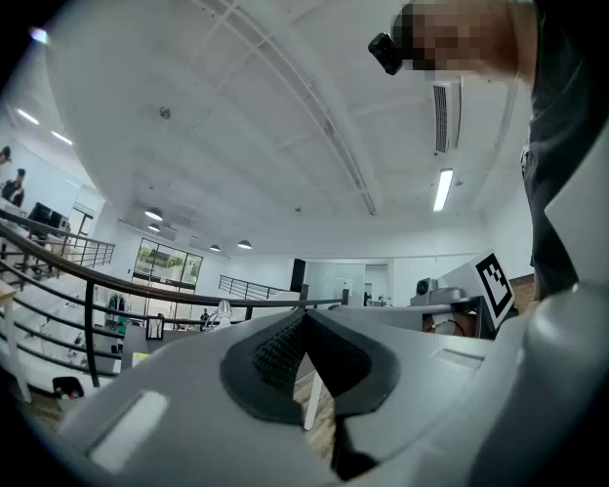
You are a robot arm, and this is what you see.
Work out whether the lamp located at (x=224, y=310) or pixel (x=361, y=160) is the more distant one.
pixel (x=361, y=160)
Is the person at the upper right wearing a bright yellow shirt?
No, it's dark
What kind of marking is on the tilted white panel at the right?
A black-and-white square fiducial marker
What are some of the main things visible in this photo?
Gripper fingers, a person, railings, ceiling lights, windows
